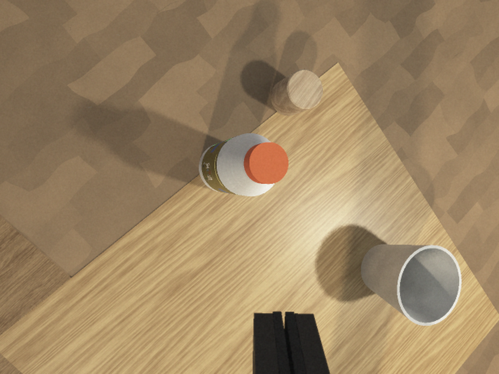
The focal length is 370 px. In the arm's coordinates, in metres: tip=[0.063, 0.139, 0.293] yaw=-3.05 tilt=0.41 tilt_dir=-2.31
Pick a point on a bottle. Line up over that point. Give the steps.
Bottle: at (243, 165)
Going straight down, the gripper lands at: (166, 218)
Gap right in the image ≈ 0.045 m
Gap up in the image ≈ 0.050 m
Image right, in the arm's axes = (cos(yaw), sin(yaw)) = (cos(-3.05), sin(-3.05)) = (-0.996, -0.091)
Image up, in the arm's axes = (-sin(yaw), cos(yaw)) = (0.091, -0.996)
Move = gap right * image right + gap up * image up = 0.045 * (-0.996, -0.091) + 0.050 * (0.091, -0.996) = (-0.040, -0.054) m
Target = tip + move = (0.063, 0.139) + (-0.040, -0.054) = (0.023, 0.085) m
Length of the move = sqrt((-0.040)^2 + (-0.054)^2) = 0.067 m
Lined up before the move (within 0.02 m)? 0.067 >= 0.02, so no
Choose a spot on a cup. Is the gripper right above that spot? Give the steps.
Cup: at (419, 282)
Going straight down, the gripper lands at: (166, 218)
Gap right in the image ≈ 0.287 m
Gap up in the image ≈ -0.079 m
Image right, in the arm's axes = (cos(yaw), sin(yaw)) = (cos(-3.05), sin(-3.05)) = (-0.996, -0.091)
Image up, in the arm's axes = (-sin(yaw), cos(yaw)) = (0.091, -0.996)
Move = gap right * image right + gap up * image up = 0.287 * (-0.996, -0.091) + (-0.079) * (0.091, -0.996) = (-0.293, 0.053) m
Target = tip + move = (0.063, 0.139) + (-0.293, 0.053) = (-0.230, 0.192) m
Length of the move = sqrt((-0.293)^2 + 0.053^2) = 0.298 m
Lined up (within 0.02 m)? 0.298 >= 0.02, so no
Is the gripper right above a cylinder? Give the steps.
Cylinder: at (297, 93)
Going straight down, the gripper lands at: (166, 218)
Gap right in the image ≈ 0.121 m
Gap up in the image ≈ 0.125 m
Image right, in the arm's axes = (cos(yaw), sin(yaw)) = (cos(-3.05), sin(-3.05)) = (-0.996, -0.091)
Image up, in the arm's axes = (-sin(yaw), cos(yaw)) = (0.091, -0.996)
Move = gap right * image right + gap up * image up = 0.121 * (-0.996, -0.091) + 0.125 * (0.091, -0.996) = (-0.109, -0.136) m
Target = tip + move = (0.063, 0.139) + (-0.109, -0.136) = (-0.046, 0.003) m
Length of the move = sqrt((-0.109)^2 + (-0.136)^2) = 0.174 m
Lined up (within 0.02 m)? 0.174 >= 0.02, so no
